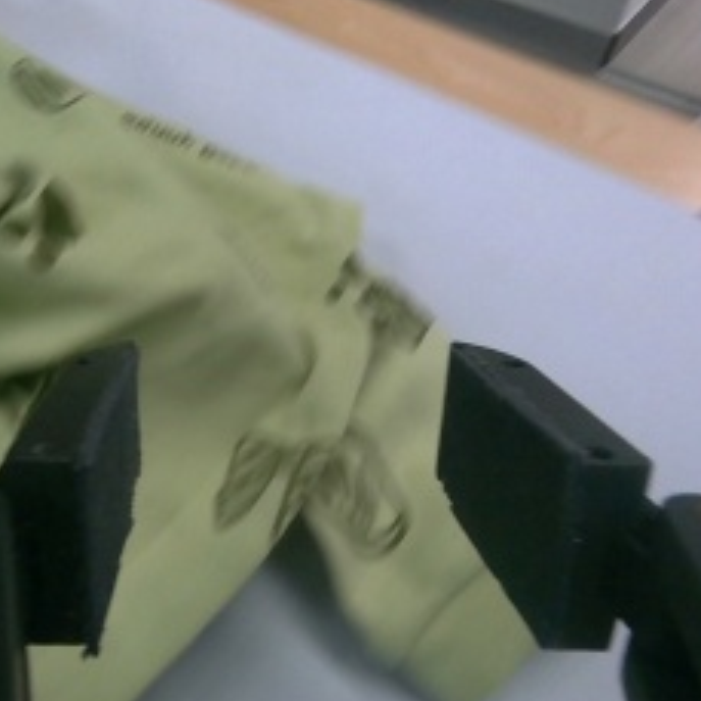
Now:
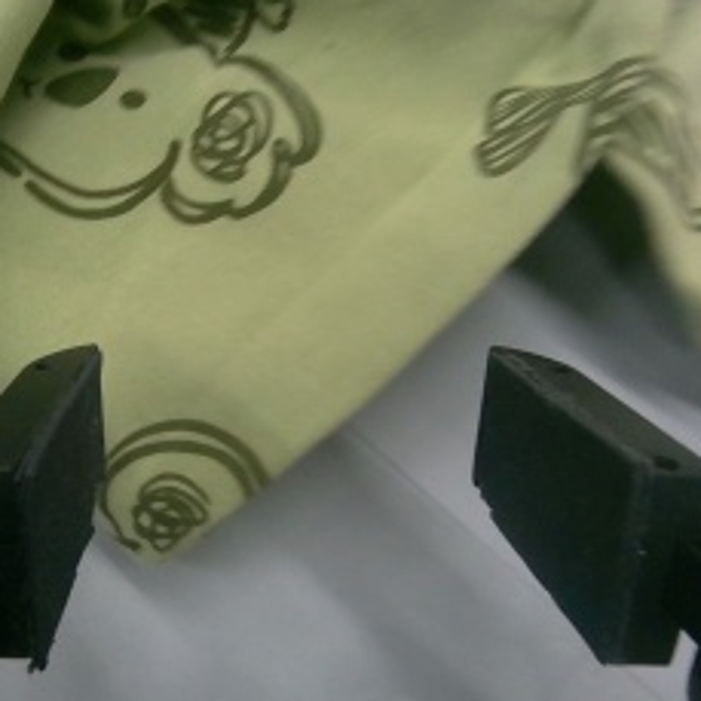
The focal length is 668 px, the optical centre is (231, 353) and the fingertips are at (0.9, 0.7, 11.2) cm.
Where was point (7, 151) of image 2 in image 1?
out of view
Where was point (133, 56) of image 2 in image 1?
out of view
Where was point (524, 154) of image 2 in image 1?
[247, 508]
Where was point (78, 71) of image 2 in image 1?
out of view
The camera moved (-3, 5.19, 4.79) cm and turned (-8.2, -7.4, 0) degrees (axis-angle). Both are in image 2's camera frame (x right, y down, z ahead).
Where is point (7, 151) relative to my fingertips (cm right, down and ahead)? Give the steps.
Same point in image 1: out of view, so can't triangulate
Depth ≈ 14.1 cm
Right of the camera = (x - centre x) * depth / focal length = (7 - 231) * 14.1 / 668 = -4.7 cm
Down from the camera = (y - centre y) * depth / focal length = (151 - 353) * 14.1 / 668 = -4.3 cm
Offset = (right, down, depth) - fingertips = (-4.7, -4.3, 14.1) - (0.9, 0.7, 11.2) = (-5.6, -5.0, 2.9) cm
Between the fingers? no
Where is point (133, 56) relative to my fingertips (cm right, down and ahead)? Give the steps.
Same point in image 1: out of view, so can't triangulate
Depth ≈ 14.5 cm
Right of the camera = (x - centre x) * depth / focal length = (133 - 231) * 14.5 / 668 = -2.1 cm
Down from the camera = (y - centre y) * depth / focal length = (56 - 353) * 14.5 / 668 = -6.4 cm
Offset = (right, down, depth) - fingertips = (-2.1, -6.4, 14.5) - (0.9, 0.7, 11.2) = (-3.0, -7.1, 3.3) cm
Between the fingers? no
